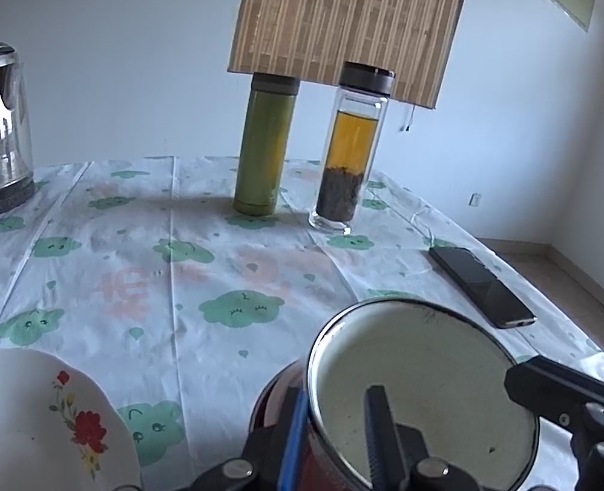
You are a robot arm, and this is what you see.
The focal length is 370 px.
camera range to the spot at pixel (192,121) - 1.7 m
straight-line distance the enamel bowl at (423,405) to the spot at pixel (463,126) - 2.3 m
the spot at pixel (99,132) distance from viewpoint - 1.5 m
